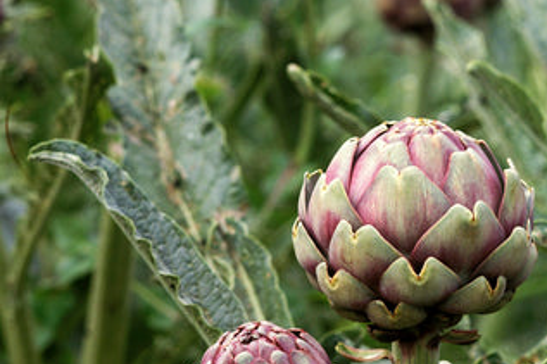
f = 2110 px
Before the grasp: does the artichoke plant at (414, 228) fit within a 20 centimetres grip aperture? True or false? true
Which of the two, the serrated silvery leaf at (157, 78) or the artichoke plant at (414, 228), is further from the camera? the serrated silvery leaf
